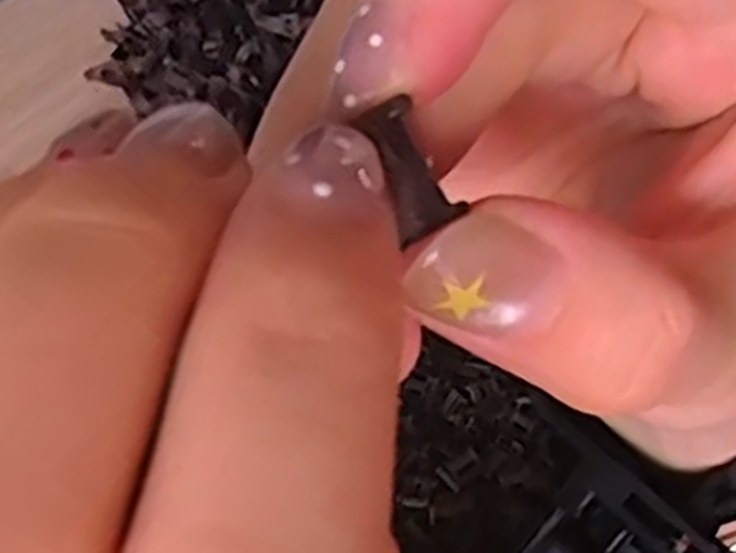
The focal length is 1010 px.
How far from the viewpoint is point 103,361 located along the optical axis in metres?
0.062

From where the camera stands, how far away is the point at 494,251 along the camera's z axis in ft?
0.285

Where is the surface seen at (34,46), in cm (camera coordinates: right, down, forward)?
(-21.5, -15.0, 68.9)

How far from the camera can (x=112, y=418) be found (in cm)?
6.1

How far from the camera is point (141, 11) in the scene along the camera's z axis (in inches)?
28.01

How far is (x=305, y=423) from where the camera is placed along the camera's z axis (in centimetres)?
6.1

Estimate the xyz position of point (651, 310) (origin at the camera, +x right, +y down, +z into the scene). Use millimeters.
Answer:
(27, 3, 93)

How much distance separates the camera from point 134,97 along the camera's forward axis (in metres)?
0.631

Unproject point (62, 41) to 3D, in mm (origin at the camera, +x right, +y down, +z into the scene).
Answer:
(-197, -154, 689)

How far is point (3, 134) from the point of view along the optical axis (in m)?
0.634

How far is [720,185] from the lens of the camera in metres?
0.122

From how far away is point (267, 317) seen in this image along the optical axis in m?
0.064
